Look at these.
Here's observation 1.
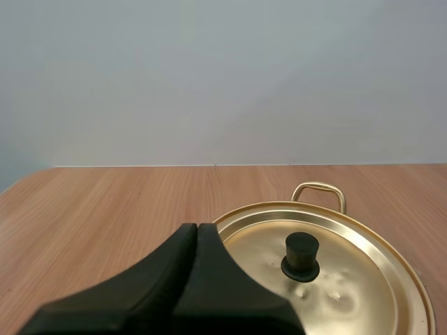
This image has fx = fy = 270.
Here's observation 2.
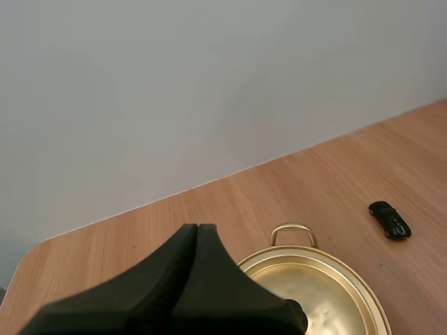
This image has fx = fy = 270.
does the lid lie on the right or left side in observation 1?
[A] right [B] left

A

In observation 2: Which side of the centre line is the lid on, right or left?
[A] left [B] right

B

